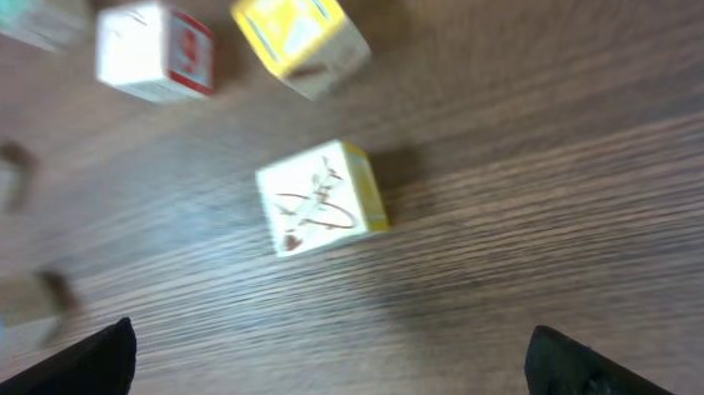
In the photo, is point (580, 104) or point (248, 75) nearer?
point (580, 104)

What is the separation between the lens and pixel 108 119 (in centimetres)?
19.3

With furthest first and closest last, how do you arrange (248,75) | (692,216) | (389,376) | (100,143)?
(100,143) > (248,75) > (389,376) > (692,216)

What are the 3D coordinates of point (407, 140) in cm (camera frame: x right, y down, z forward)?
(2.0, -2.1, 14.8)

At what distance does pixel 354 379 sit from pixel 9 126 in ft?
0.761

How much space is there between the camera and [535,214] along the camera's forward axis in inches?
5.28

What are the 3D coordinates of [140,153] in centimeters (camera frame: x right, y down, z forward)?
(-10.0, -2.1, 18.6)

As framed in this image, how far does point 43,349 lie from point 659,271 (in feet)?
0.890

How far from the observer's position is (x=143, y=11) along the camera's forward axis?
151 mm

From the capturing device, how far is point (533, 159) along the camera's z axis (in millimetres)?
135

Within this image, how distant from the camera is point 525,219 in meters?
0.135

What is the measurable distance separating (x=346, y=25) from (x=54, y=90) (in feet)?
0.572

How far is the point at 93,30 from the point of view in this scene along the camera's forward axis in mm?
199

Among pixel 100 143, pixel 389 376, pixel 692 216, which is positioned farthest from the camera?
pixel 100 143

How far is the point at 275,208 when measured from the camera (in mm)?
129

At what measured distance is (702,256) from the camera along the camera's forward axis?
4.75 inches

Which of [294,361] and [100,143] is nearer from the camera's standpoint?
[294,361]

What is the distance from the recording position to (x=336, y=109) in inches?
6.17

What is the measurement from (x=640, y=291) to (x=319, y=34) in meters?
0.125

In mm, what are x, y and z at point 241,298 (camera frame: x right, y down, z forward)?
(-46, 42, 167)

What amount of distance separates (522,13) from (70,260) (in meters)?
0.230

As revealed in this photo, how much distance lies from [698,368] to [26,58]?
1.054ft

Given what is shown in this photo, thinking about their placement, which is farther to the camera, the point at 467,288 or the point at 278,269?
the point at 278,269
